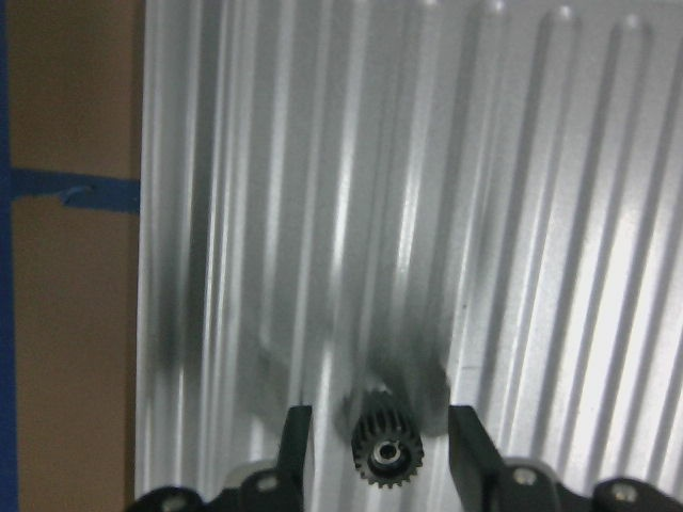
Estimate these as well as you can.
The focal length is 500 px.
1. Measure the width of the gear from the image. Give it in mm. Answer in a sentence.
I'd put it at 21 mm.
